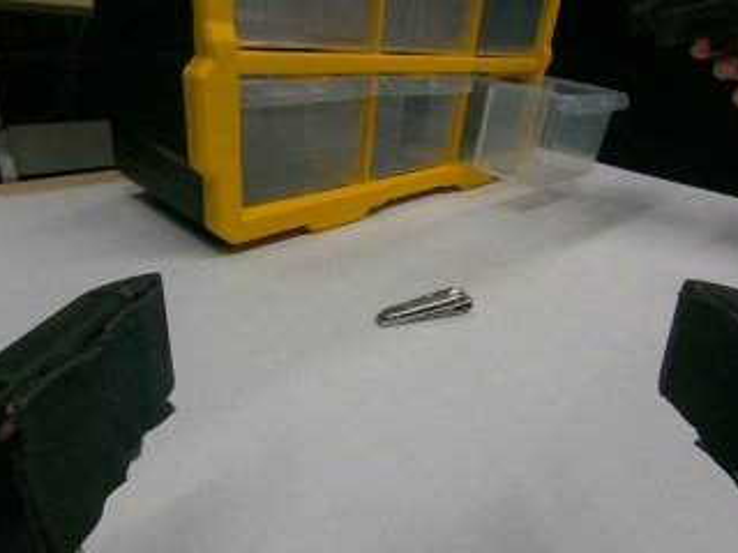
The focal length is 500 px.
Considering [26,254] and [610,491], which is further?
[26,254]

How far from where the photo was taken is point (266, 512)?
0.163 meters

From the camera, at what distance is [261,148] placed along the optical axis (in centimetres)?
32.1

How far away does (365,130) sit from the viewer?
1.244ft

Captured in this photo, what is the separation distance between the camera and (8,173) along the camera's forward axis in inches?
60.31

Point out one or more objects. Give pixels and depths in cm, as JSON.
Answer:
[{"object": "organizer", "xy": [305, 146], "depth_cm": 34.6}]

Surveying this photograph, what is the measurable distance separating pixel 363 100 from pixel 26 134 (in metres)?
1.600

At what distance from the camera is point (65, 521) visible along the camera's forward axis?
64 millimetres

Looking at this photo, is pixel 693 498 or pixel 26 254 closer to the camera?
pixel 693 498

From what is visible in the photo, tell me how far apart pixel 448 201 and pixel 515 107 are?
0.320 ft

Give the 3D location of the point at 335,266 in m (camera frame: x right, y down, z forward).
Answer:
(-0.022, -0.007, 0.325)

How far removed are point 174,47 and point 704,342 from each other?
29.5 centimetres

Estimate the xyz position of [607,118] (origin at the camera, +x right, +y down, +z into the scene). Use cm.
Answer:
(22.5, -14.9, 47.0)

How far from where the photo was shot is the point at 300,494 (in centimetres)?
17.0

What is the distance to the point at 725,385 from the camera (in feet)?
0.260

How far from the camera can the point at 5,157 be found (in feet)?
4.968

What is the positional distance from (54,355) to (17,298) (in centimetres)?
23.8
